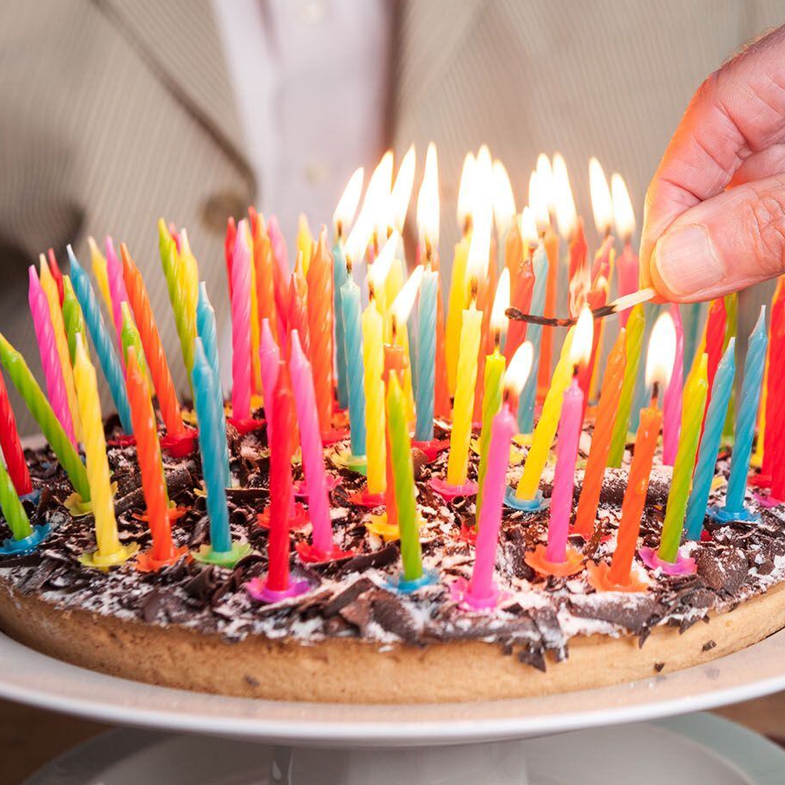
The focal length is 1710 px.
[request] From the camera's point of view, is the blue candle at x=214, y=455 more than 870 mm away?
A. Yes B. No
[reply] B
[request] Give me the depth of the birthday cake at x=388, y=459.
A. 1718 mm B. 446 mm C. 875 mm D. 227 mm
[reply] B
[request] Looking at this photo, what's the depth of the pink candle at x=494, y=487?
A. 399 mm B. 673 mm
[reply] A
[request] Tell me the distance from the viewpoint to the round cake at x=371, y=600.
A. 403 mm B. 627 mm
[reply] A
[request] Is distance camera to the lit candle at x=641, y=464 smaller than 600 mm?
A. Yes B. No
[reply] A
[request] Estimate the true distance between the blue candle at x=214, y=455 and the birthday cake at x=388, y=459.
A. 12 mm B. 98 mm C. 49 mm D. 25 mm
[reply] C
